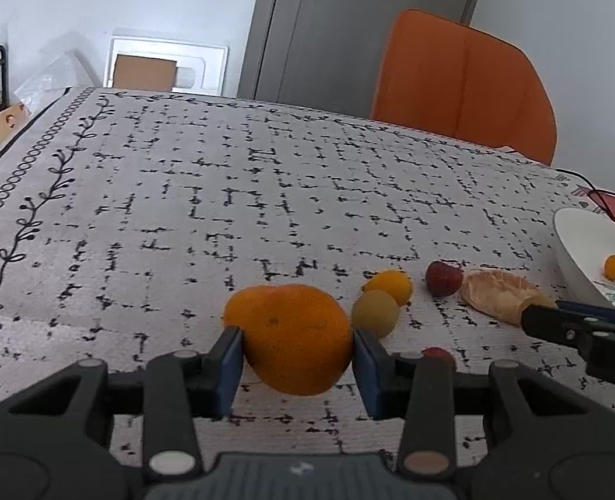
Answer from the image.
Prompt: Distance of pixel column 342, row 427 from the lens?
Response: It's roughly 18.8cm from the lens.

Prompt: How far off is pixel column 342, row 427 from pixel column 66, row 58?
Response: approx 158.7cm

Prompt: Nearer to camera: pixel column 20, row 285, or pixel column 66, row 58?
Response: That's pixel column 20, row 285.

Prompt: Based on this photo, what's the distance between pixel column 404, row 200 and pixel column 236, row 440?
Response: Just about 26.5cm.

